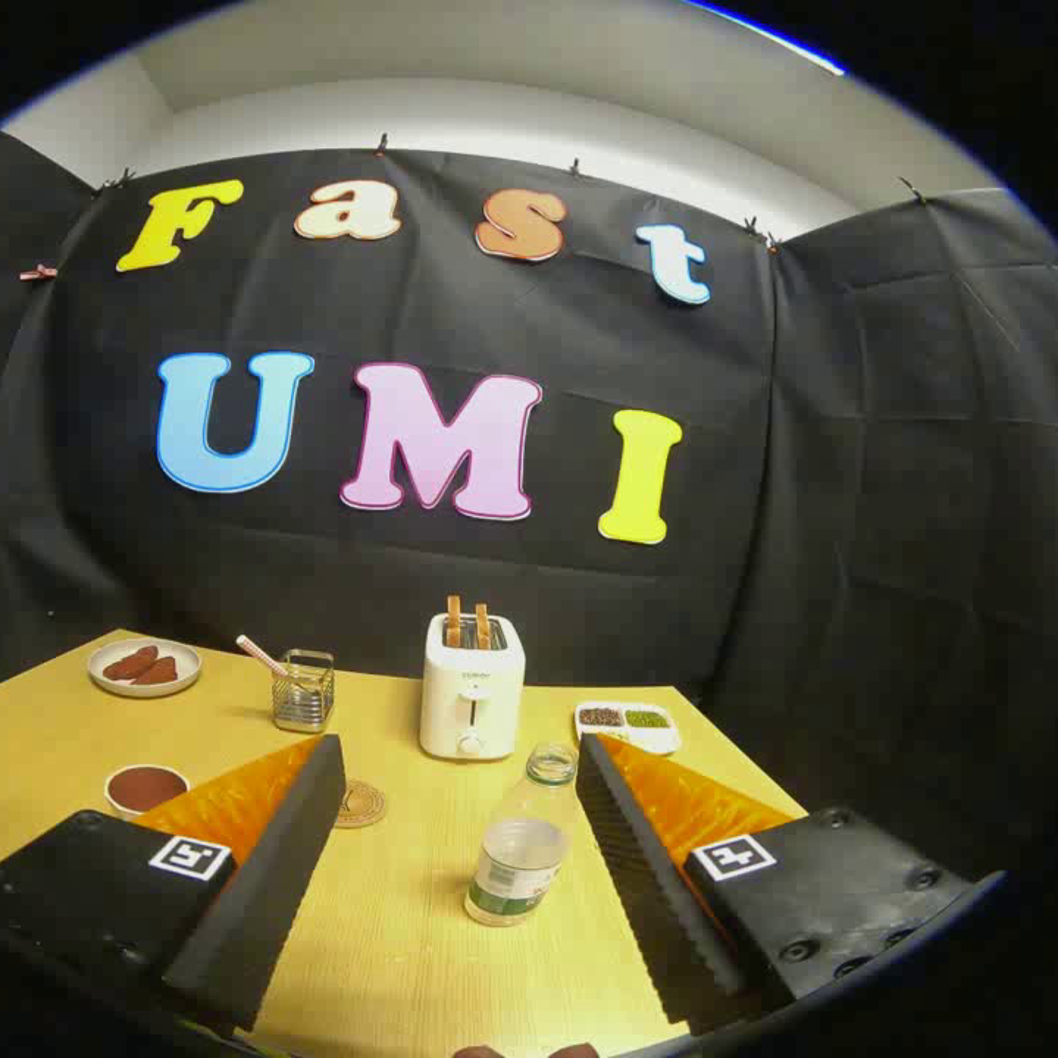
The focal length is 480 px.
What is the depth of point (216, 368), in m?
0.791
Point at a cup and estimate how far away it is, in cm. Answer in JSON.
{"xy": [147, 789], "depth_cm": 28.9}
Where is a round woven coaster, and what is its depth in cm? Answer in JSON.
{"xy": [359, 804], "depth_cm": 42.9}
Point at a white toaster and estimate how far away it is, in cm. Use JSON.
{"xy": [472, 684], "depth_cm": 52.5}
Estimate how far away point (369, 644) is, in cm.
87.0
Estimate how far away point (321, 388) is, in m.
0.822
